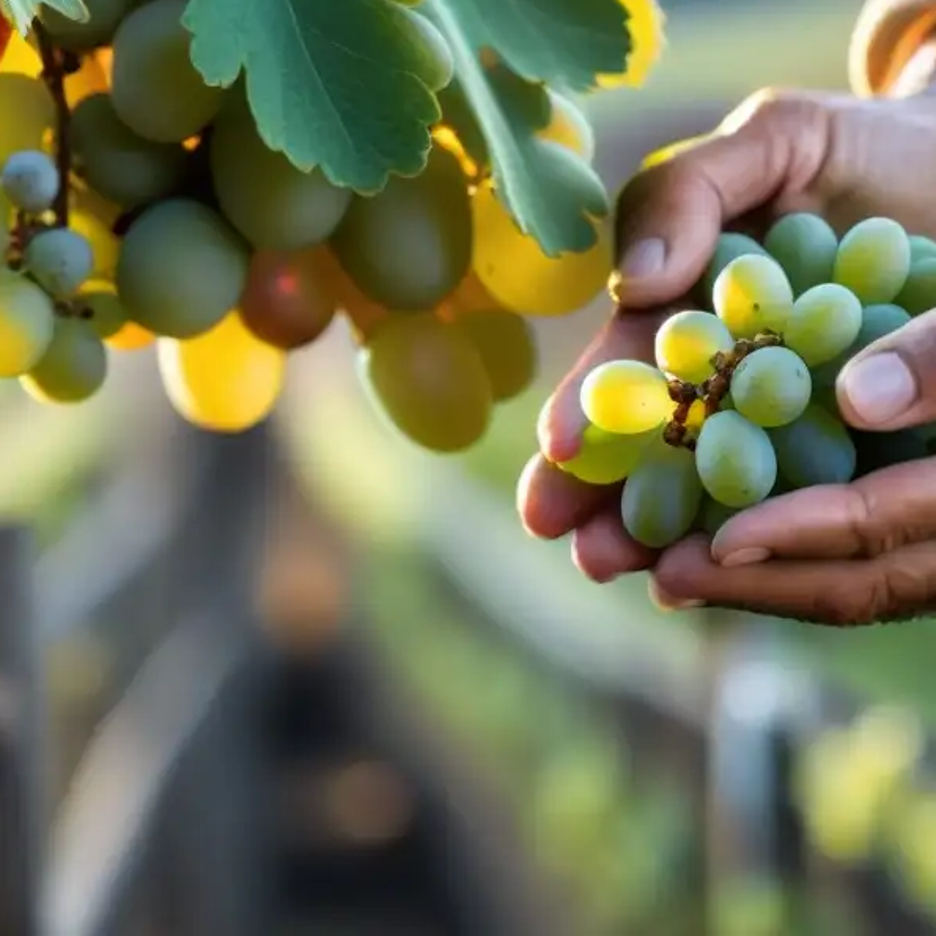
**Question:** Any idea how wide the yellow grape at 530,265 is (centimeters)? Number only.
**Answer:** 2.6

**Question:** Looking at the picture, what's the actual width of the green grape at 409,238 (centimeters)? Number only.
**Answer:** 2.7

